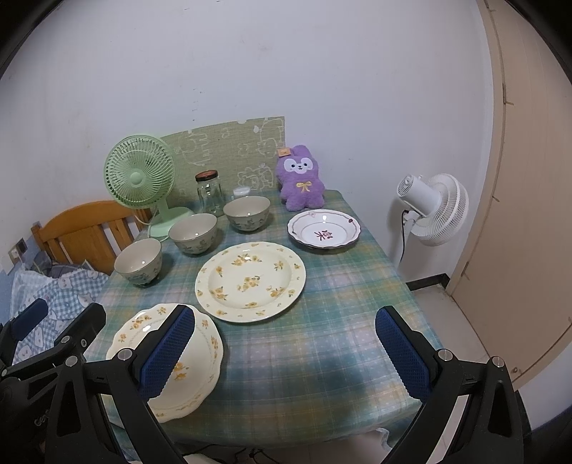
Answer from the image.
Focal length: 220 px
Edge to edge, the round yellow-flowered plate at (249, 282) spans 0.201 metres.
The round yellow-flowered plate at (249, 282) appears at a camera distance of 0.418 metres.
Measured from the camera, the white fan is 0.627 metres away.
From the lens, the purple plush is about 0.639 metres away.
